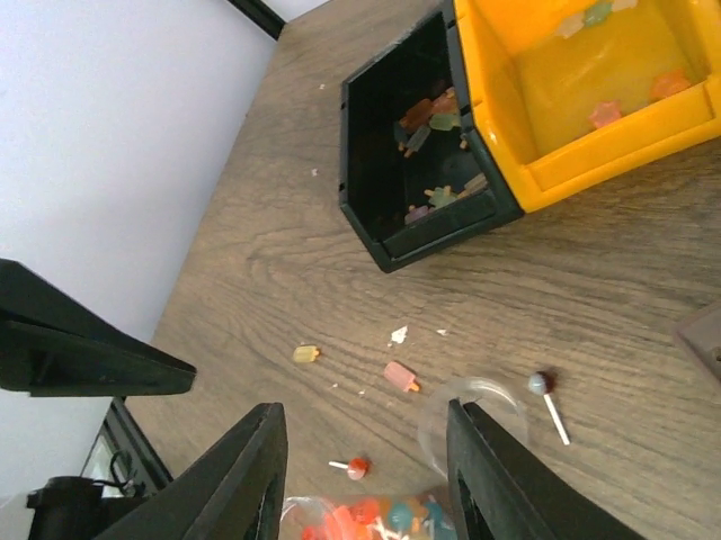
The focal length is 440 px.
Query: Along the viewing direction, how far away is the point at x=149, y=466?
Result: About 56.7 cm
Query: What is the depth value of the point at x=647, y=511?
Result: About 21.4 cm
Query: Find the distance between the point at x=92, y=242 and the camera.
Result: About 69.2 cm
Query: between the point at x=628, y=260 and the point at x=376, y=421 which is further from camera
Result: The point at x=376, y=421
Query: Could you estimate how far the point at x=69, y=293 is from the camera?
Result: About 68.2 cm
